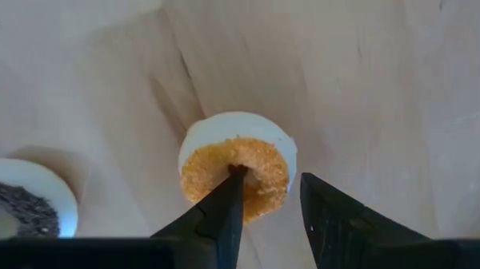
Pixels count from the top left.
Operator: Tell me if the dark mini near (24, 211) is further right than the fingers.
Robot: nope
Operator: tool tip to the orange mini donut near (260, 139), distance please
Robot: 2.3 centimetres
